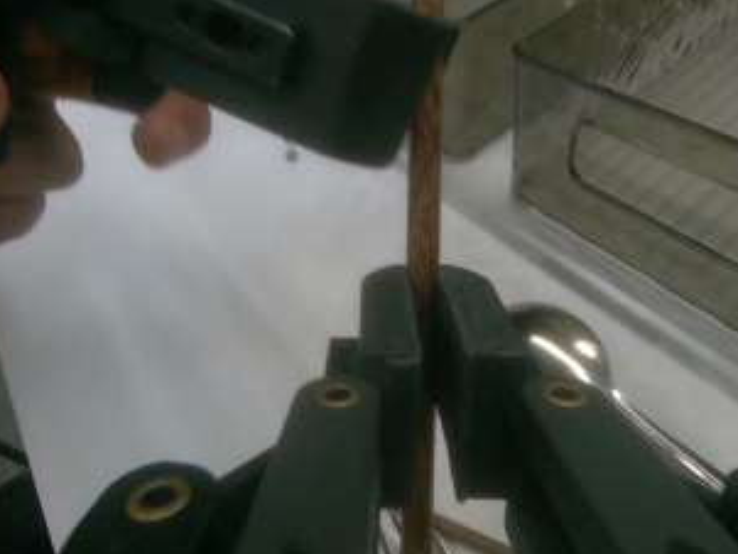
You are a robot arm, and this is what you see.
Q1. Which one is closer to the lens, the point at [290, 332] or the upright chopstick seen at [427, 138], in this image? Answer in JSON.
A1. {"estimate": "upright chopstick seen at [427, 138]"}

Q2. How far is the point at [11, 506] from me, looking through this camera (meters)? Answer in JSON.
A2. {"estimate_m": 0.344}

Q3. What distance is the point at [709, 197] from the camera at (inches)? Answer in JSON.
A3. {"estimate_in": 9.4}

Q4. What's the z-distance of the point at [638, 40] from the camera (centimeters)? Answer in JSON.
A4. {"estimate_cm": 26.7}

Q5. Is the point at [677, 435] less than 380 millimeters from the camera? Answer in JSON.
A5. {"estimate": true}

